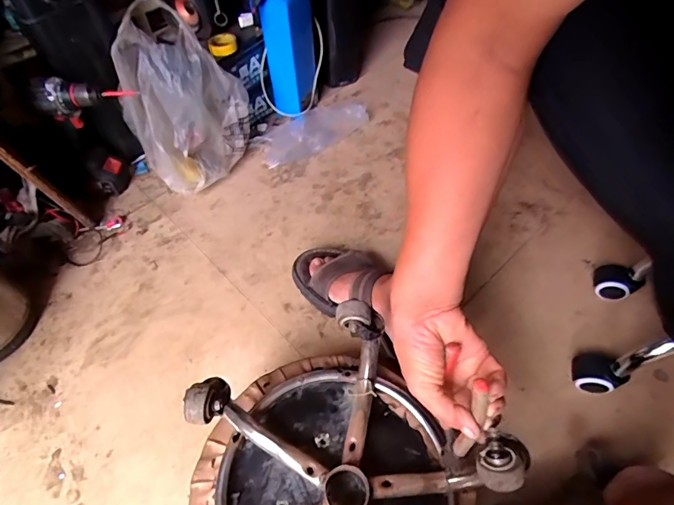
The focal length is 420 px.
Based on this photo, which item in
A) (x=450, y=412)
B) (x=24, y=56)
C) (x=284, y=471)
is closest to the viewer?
(x=450, y=412)

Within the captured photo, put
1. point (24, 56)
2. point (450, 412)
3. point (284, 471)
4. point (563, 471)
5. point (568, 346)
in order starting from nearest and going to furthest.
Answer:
1. point (450, 412)
2. point (284, 471)
3. point (563, 471)
4. point (568, 346)
5. point (24, 56)

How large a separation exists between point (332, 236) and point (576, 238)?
454 millimetres

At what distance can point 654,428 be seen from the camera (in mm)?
597

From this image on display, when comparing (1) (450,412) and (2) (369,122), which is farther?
(2) (369,122)

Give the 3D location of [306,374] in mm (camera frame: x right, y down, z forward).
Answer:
(-41, 161, 561)

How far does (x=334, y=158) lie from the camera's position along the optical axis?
37.32 inches

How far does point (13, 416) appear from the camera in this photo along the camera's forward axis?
0.632 metres

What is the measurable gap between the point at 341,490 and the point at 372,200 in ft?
1.772

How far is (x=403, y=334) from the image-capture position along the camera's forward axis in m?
0.416

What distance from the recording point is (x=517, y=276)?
752mm

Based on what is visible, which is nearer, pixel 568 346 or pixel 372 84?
pixel 568 346

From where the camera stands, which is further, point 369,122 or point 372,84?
point 372,84

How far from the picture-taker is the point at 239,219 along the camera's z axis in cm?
85.6

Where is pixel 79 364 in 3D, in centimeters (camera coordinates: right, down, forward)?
(-41.4, 18.0, 67.7)

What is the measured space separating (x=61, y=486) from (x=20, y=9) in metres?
0.735

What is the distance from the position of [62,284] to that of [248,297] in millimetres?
349

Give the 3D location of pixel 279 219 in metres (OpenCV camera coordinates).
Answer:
(-0.115, -0.066, 0.848)

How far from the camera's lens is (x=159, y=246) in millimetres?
815

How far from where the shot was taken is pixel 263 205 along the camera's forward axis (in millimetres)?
868

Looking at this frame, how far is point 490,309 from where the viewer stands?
27.93 inches

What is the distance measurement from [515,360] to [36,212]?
2.885 feet

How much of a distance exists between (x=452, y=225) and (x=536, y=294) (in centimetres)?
44.0
